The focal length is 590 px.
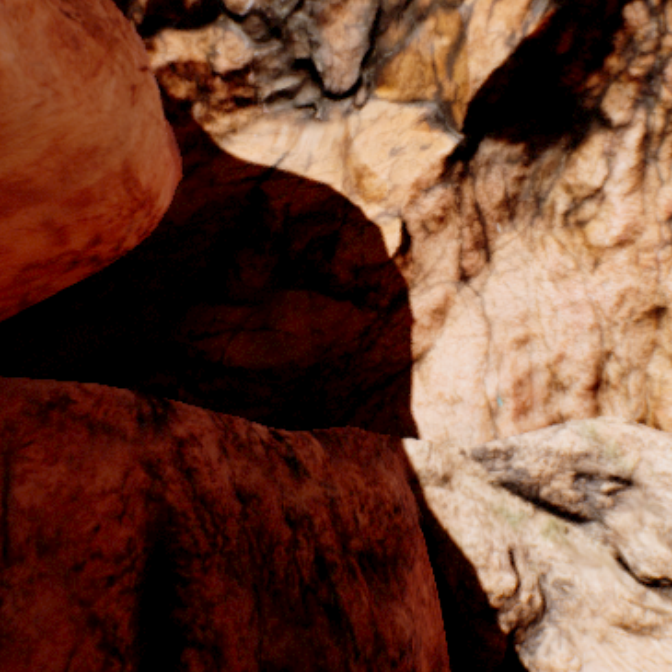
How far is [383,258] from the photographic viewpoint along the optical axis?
1179 centimetres

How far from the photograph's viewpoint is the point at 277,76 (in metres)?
15.1

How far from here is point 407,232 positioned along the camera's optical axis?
39.4ft

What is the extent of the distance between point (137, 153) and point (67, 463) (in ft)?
10.9

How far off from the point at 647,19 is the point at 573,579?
1105 centimetres

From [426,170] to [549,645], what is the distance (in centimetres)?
909

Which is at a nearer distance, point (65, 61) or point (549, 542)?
point (65, 61)

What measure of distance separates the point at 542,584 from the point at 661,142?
9.47m

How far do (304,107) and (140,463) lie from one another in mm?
11178

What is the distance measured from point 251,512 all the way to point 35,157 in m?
4.31

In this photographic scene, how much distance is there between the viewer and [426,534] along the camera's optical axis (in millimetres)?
9299

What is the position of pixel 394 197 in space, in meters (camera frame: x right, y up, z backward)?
(1.28, 2.97, -12.27)

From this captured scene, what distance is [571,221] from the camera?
525 inches

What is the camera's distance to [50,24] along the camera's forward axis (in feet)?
15.1

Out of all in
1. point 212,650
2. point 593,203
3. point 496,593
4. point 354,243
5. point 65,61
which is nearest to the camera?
point 65,61

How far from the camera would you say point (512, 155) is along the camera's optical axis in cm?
1335

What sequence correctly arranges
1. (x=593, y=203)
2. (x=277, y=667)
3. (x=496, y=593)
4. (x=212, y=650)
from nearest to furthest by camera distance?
(x=212, y=650), (x=277, y=667), (x=496, y=593), (x=593, y=203)

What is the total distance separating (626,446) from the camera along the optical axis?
31.3ft

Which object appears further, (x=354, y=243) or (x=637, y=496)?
(x=354, y=243)

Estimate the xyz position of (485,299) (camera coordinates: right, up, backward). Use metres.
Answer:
(3.21, 0.83, -12.45)

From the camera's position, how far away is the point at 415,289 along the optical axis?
38.7ft

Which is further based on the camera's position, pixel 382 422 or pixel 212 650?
pixel 382 422

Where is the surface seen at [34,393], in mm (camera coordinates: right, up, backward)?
(-3559, -639, -7227)
